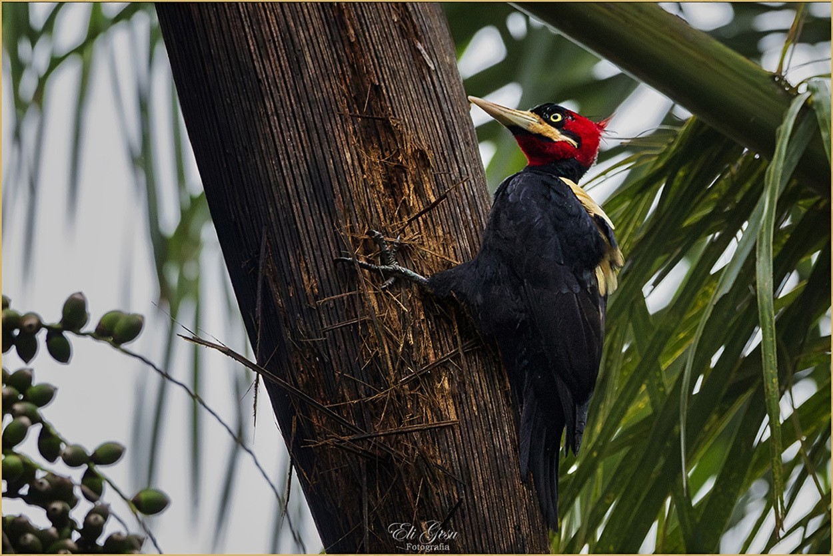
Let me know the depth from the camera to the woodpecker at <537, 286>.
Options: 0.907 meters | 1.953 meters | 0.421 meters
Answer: 0.907 meters
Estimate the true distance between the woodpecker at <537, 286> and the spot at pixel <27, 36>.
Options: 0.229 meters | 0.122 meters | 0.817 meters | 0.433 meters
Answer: 0.433 meters
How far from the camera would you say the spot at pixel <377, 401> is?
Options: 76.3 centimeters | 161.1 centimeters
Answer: 76.3 centimeters
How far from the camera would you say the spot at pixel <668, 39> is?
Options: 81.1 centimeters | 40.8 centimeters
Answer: 81.1 centimeters
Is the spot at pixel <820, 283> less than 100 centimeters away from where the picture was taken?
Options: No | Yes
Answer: Yes
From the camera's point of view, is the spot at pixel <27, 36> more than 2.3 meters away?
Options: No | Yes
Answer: No
